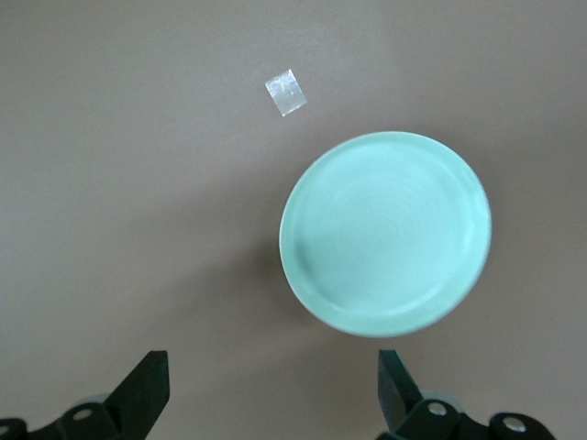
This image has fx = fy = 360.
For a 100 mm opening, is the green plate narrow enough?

no

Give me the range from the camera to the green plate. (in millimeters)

316 mm

